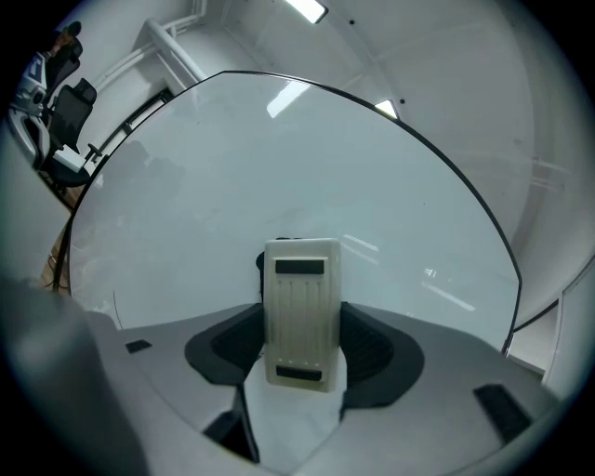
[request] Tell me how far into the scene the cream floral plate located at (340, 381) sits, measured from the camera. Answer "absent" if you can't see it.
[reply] absent
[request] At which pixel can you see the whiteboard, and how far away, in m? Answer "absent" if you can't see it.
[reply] (279, 177), 0.147m
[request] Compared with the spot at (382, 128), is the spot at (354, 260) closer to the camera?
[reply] Yes.
